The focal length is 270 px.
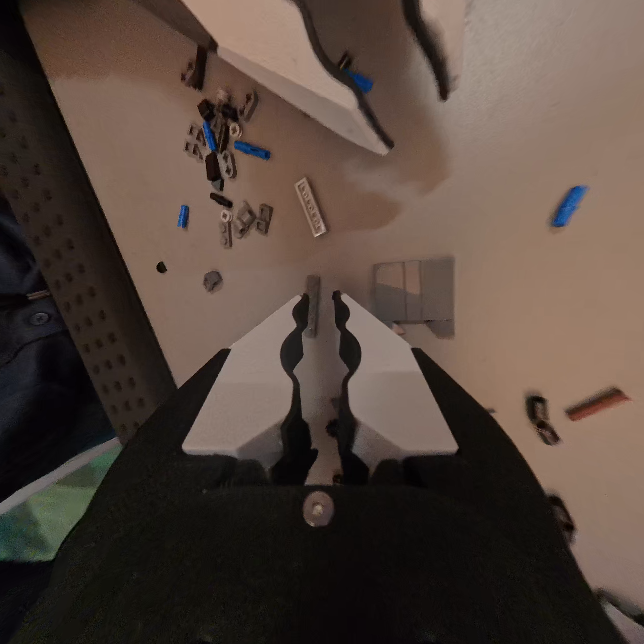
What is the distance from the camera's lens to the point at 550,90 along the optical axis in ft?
0.358

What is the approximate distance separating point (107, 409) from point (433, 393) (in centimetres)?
32.7

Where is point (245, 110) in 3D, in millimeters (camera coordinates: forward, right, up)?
(159, -45, 124)

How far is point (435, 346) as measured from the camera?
0.152 metres

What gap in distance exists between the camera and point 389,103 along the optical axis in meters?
0.132

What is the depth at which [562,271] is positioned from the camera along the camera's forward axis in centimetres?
12.2

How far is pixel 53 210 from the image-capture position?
0.231 metres

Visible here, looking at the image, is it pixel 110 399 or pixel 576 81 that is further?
pixel 110 399

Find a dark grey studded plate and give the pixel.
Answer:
[312, 306]

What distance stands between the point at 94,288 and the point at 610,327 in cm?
34.7

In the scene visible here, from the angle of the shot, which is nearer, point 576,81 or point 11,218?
point 576,81

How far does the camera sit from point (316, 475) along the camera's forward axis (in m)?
0.211

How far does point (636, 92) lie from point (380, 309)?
0.126 m

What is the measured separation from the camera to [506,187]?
12.2cm

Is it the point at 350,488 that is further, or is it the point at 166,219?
the point at 166,219

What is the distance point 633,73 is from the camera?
0.325ft

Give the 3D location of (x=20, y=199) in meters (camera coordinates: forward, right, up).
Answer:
(0.244, -0.272, 0.110)

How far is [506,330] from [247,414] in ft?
0.433
